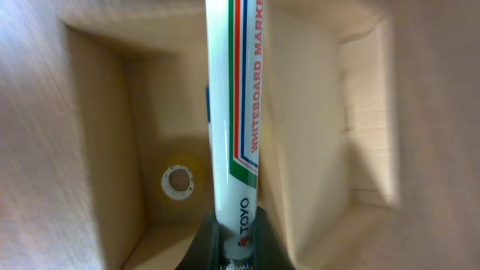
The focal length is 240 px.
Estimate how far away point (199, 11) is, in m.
0.17
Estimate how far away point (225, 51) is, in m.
0.06
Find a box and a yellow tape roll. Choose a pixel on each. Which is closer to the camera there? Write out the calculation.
Box: pixel (328, 195), depth ≈ 22.9 cm
Yellow tape roll: pixel (182, 171), depth ≈ 26.5 cm
Comparison: 22.9 < 26.5
Closer: box
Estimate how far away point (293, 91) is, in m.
0.19
